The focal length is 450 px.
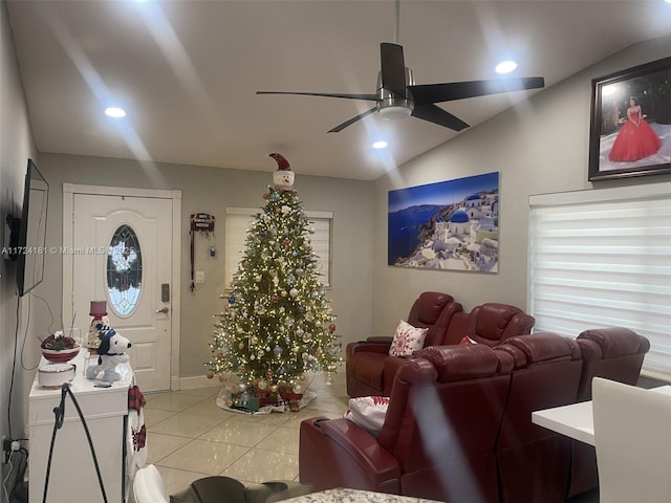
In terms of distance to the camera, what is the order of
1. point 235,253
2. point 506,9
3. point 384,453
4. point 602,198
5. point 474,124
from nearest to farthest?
point 384,453 < point 506,9 < point 602,198 < point 474,124 < point 235,253

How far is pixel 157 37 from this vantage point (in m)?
2.56

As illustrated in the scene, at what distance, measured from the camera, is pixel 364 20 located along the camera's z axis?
8.46ft

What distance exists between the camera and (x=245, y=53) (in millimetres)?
2822

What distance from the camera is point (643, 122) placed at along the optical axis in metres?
2.99

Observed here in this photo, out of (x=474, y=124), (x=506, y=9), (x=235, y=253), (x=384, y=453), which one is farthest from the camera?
(x=235, y=253)

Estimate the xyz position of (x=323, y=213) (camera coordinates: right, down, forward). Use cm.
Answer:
(-15, -49, 566)

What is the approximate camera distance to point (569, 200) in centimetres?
350

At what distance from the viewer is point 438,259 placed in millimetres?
4785

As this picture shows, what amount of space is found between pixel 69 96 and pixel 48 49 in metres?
0.64

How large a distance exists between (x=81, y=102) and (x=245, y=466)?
2.93 metres

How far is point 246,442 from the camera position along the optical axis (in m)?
3.62

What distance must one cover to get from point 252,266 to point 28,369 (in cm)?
202

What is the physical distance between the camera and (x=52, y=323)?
4309 millimetres

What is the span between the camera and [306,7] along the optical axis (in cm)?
245

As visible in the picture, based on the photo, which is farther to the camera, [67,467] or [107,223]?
[107,223]

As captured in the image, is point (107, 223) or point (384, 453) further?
point (107, 223)

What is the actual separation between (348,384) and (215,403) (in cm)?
137

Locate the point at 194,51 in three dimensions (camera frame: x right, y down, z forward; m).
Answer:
(-0.87, -1.23, 2.75)

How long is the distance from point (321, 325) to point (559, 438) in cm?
231

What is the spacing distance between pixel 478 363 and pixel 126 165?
4084 millimetres

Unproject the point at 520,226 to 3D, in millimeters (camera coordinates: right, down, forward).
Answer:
(1620, -216, 3898)
